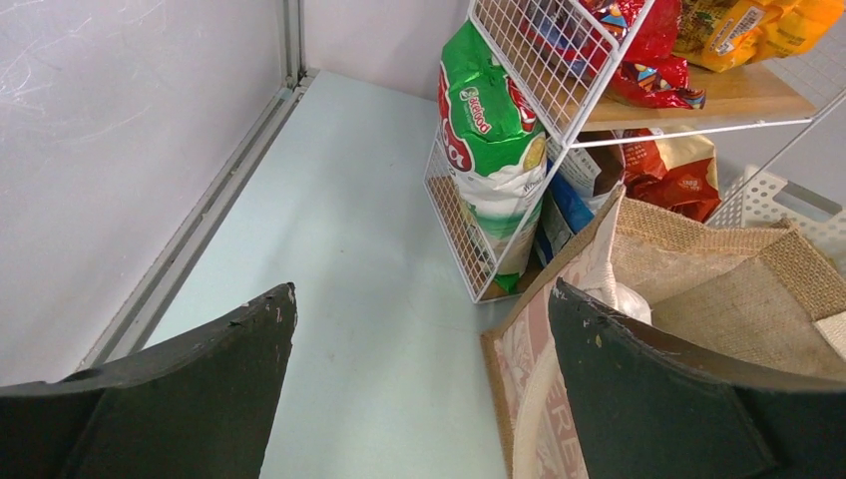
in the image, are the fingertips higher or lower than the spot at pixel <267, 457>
Higher.
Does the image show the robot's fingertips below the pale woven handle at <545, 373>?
No.
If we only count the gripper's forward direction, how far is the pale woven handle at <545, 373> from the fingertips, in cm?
5.4 cm.
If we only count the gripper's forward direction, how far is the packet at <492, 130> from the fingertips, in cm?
18.7 cm.
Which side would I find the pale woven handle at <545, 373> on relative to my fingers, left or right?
Right.
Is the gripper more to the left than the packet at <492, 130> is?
Yes.
